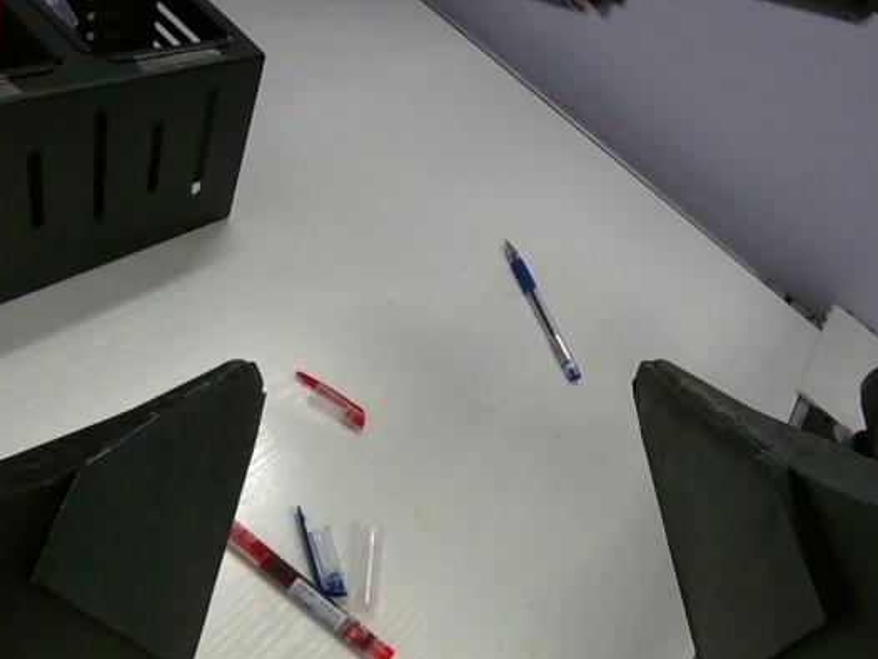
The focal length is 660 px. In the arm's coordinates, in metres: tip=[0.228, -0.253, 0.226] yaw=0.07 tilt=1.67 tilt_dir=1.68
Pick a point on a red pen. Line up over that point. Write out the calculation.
Red pen: pixel (354, 416)
Going straight down, the gripper lands at: (272, 656)
Gap right in the picture: about 0.019 m
Gap up in the picture: about 0.129 m
Picture right, in the arm's axes = (cos(yaw), sin(yaw)) = (cos(0.07), sin(0.07)) = (0.998, 0.070)
Picture up, in the arm's axes = (-sin(yaw), cos(yaw)) = (-0.070, 0.998)
Move = gap right * picture right + gap up * picture up = 0.019 * (0.998, 0.070) + 0.129 * (-0.070, 0.998) = (0.010, 0.130) m
New position = tip + move = (0.228, -0.253) + (0.010, 0.130) = (0.238, -0.123) m
Distance to move = sqrt(0.010^2 + 0.130^2) = 0.130 m
Already lined up (within 0.02 m)? 0.130 >= 0.02, so no
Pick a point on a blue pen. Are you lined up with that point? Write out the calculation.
Blue pen: pixel (513, 257)
Going straight down, the gripper lands at: (272, 656)
Gap right in the picture: about 0.128 m
Gap up in the picture: about 0.312 m
Picture right, in the arm's axes = (cos(yaw), sin(yaw)) = (cos(0.07), sin(0.07)) = (0.998, 0.070)
Picture up, in the arm's axes = (-sin(yaw), cos(yaw)) = (-0.070, 0.998)
Move = gap right * picture right + gap up * picture up = 0.128 * (0.998, 0.070) + 0.312 * (-0.070, 0.998) = (0.106, 0.320) m
New position = tip + move = (0.228, -0.253) + (0.106, 0.320) = (0.334, 0.067) m
Distance to move = sqrt(0.106^2 + 0.320^2) = 0.337 m
Lined up (within 0.02 m)? 0.337 >= 0.02, so no
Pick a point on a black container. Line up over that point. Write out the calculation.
Black container: pixel (90, 149)
Going straight down, the gripper lands at: (272, 656)
Gap right in the picture: about -0.144 m
Gap up in the picture: about 0.178 m
Picture right, in the arm's axes = (cos(yaw), sin(yaw)) = (cos(0.07), sin(0.07)) = (0.998, 0.070)
Picture up, in the arm's axes = (-sin(yaw), cos(yaw)) = (-0.070, 0.998)
Move = gap right * picture right + gap up * picture up = -0.144 * (0.998, 0.070) + 0.178 * (-0.070, 0.998) = (-0.156, 0.168) m
New position = tip + move = (0.228, -0.253) + (-0.156, 0.168) = (0.072, -0.085) m
Distance to move = sqrt((-0.156)^2 + 0.168^2) = 0.229 m
Already lined up (within 0.02 m)? 0.229 >= 0.02, so no
